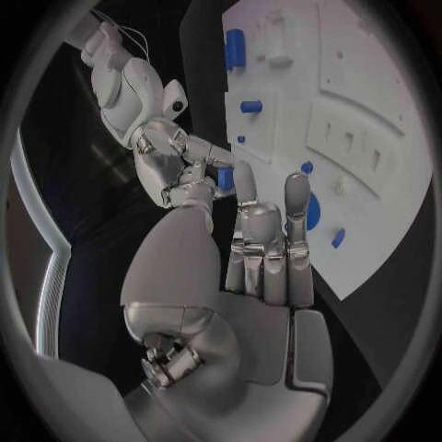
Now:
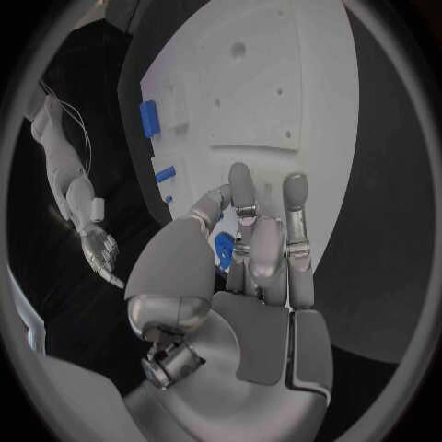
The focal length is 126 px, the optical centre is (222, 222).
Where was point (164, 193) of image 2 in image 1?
[235, 132]
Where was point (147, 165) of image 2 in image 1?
[216, 100]
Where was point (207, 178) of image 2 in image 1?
[307, 124]
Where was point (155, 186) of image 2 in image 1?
[221, 123]
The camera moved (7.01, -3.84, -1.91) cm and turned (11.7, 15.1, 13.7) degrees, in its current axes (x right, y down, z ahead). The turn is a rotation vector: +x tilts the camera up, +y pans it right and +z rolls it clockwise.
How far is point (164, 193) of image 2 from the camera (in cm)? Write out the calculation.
In image 1: (235, 132)
Lens distortion: too large to triangulate
Depth ≈ 28.1 cm
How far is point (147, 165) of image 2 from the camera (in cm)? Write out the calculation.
In image 1: (216, 100)
Lens distortion: too large to triangulate
Depth ≈ 30.7 cm
